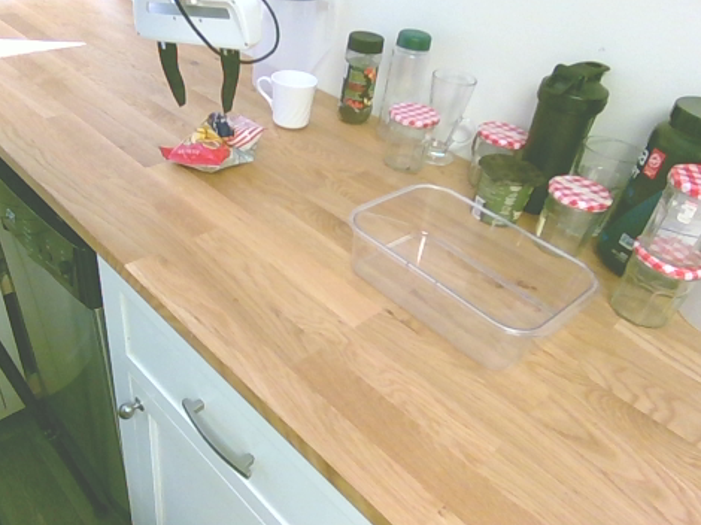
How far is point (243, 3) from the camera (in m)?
0.753
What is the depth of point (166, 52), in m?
0.858
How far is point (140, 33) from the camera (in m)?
0.853
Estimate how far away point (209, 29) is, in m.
0.795
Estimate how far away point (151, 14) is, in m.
0.826
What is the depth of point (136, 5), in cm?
83.0
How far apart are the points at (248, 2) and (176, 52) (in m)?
0.156
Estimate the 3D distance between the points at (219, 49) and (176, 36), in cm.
6.9
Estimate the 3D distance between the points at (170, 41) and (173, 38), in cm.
1.6
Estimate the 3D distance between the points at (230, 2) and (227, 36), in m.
0.047
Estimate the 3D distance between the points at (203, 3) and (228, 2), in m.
0.047
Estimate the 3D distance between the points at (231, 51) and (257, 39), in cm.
4.1
